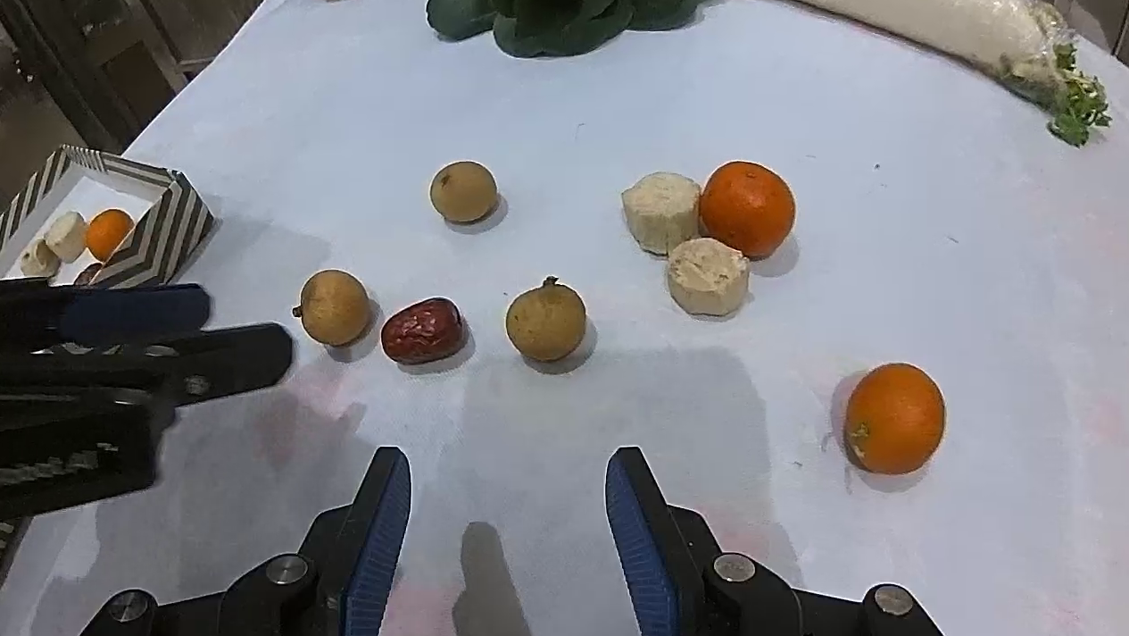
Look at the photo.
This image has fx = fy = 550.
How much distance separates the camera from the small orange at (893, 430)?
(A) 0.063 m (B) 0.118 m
(B)
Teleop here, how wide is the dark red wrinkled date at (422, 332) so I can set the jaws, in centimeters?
1.9 cm
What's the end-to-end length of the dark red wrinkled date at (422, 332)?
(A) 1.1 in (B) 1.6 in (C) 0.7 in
(A)
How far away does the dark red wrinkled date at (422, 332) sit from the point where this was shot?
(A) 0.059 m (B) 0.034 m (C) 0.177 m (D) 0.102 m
(C)
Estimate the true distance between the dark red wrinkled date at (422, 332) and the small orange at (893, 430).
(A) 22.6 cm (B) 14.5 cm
(B)
